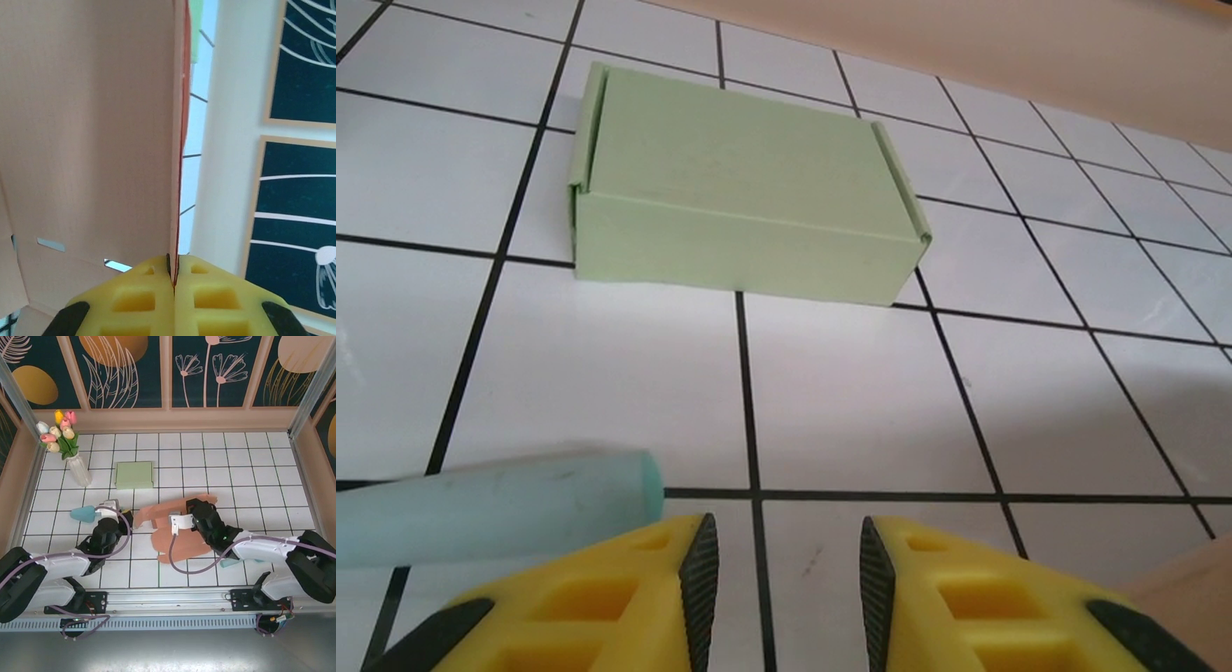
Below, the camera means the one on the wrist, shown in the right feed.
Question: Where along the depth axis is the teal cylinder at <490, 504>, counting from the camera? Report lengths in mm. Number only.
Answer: 160

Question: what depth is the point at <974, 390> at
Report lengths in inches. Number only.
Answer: 9.9

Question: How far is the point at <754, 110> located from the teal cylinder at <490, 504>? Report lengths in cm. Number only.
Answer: 21.1

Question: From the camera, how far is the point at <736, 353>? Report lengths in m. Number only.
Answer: 0.227

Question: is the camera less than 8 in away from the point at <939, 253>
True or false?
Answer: false

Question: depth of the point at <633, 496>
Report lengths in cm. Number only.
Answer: 17.3

